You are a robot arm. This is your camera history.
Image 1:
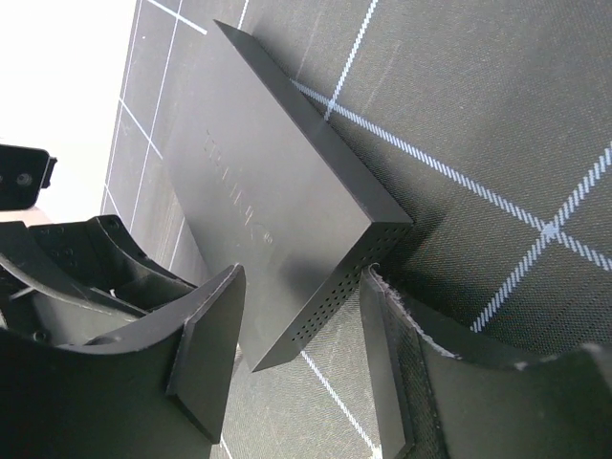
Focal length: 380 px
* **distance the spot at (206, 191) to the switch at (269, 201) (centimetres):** 6
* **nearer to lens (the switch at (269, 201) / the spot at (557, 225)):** spot at (557, 225)
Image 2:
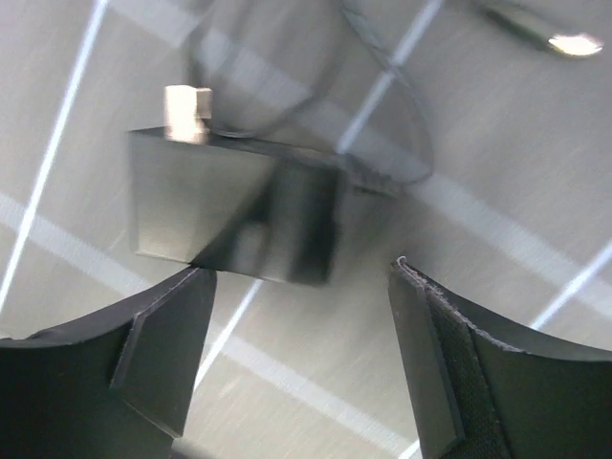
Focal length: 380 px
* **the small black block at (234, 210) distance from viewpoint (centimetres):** 12
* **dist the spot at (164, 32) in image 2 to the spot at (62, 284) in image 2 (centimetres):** 13
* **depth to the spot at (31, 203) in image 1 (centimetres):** 24
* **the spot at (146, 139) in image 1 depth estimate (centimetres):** 35
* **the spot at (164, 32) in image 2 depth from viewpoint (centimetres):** 14
